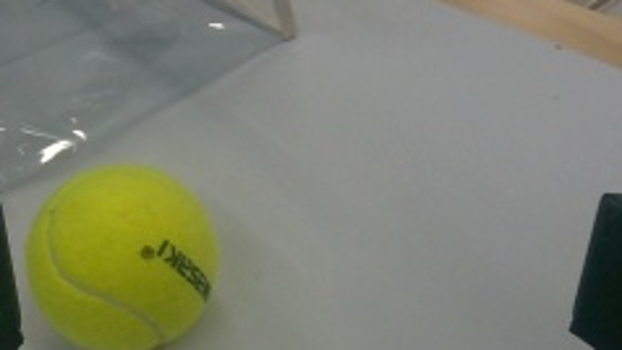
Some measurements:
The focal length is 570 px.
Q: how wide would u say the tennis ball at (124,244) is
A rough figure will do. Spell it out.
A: sixty-one millimetres
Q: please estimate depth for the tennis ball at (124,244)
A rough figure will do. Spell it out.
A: one hundred seventy-two millimetres
